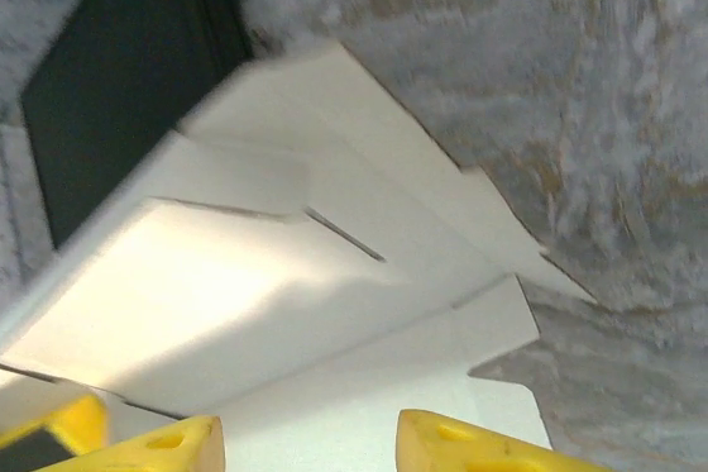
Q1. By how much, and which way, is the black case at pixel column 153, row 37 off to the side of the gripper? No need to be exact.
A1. Left by 116mm

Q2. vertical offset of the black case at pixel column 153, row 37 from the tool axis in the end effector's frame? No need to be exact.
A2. Up by 59mm

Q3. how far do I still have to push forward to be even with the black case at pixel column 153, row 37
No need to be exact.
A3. Approx. 343mm

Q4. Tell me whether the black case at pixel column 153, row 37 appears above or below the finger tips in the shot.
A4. Above

